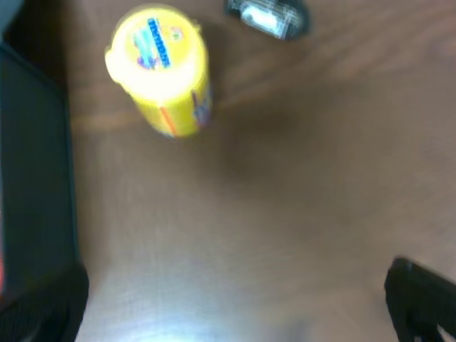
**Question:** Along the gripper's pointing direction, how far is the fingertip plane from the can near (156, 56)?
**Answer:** approx. 11.1 cm

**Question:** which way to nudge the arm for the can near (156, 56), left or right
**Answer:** left

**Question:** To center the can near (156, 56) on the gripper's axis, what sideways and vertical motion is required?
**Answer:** left by 4.5 cm, up by 5.7 cm

